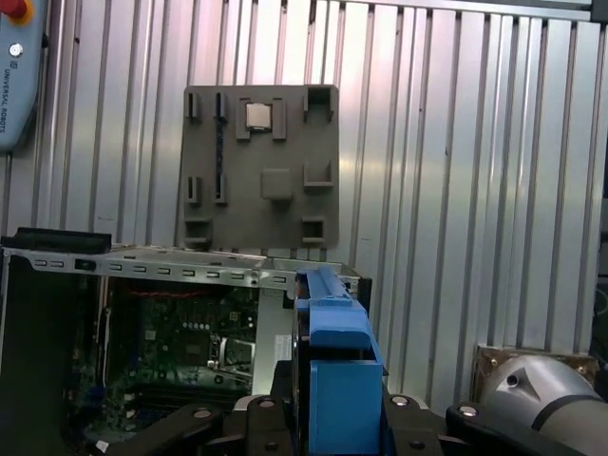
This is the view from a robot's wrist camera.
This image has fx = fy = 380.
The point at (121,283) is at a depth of 0.439 metres.
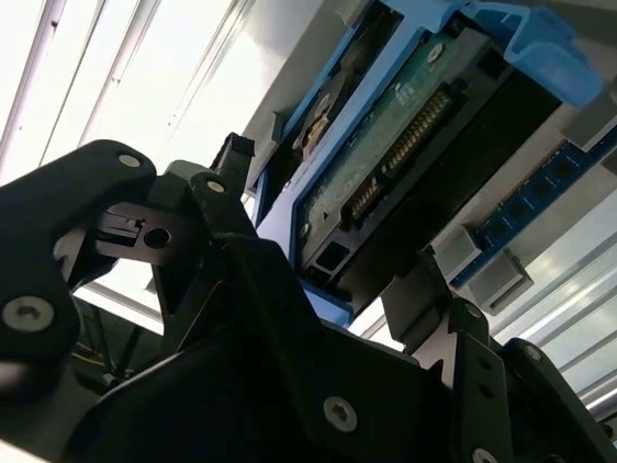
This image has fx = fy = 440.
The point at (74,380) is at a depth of 0.062 metres.
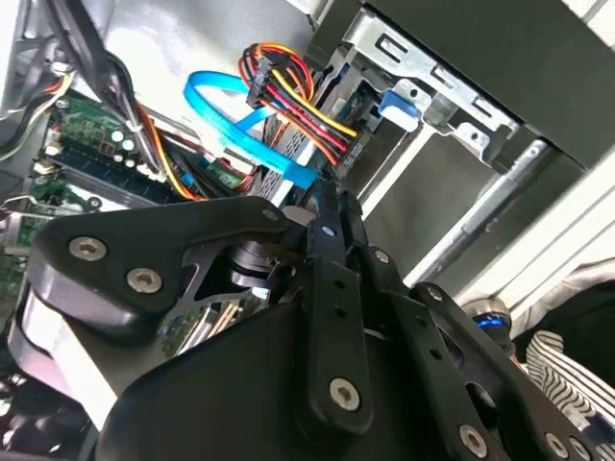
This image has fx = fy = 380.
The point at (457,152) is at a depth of 0.234 metres.
